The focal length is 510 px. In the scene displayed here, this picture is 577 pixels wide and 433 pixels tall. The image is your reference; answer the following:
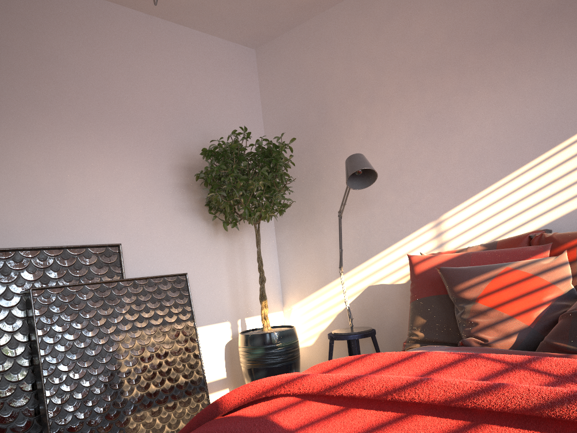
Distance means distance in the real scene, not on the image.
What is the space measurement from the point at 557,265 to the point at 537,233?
47 cm

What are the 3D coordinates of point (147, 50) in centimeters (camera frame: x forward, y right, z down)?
(373, -101, -119)

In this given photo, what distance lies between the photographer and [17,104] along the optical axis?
3005 millimetres

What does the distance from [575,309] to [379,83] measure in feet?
7.27

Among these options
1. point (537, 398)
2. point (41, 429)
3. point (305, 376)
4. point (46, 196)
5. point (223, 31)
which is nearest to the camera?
point (537, 398)

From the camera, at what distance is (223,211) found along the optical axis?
12.2 feet

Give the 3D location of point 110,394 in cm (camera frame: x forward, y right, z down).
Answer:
(286, -102, 102)

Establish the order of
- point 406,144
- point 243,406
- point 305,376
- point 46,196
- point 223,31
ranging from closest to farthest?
1. point 305,376
2. point 243,406
3. point 46,196
4. point 406,144
5. point 223,31

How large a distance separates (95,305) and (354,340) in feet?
5.39

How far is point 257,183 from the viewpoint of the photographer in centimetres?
342

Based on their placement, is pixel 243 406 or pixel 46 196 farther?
pixel 46 196

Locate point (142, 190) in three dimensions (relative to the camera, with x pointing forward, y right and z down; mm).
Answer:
(3513, -1005, -176)

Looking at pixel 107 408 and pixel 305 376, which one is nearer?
pixel 305 376

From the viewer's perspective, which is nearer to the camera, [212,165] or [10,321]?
[10,321]

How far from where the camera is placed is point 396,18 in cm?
359

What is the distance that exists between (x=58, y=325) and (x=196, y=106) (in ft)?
6.45

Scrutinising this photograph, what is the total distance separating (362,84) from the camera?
378 centimetres

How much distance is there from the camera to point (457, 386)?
1.18 meters

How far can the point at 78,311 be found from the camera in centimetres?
288

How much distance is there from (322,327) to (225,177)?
146 centimetres

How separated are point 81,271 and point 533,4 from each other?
305cm

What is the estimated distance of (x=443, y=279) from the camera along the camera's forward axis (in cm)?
255

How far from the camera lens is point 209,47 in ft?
13.7
